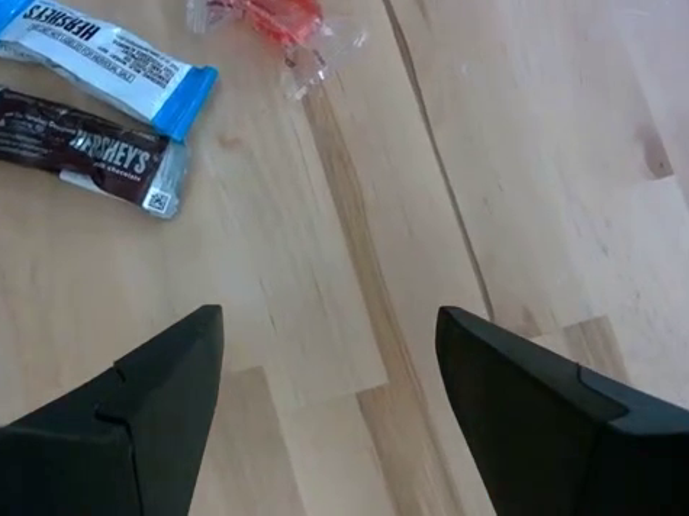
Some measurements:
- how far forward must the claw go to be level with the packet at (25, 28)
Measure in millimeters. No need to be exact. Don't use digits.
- ninety-six millimetres
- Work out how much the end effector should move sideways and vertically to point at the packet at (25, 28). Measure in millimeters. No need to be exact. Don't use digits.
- left one hundred twelve millimetres, then up seventy-two millimetres
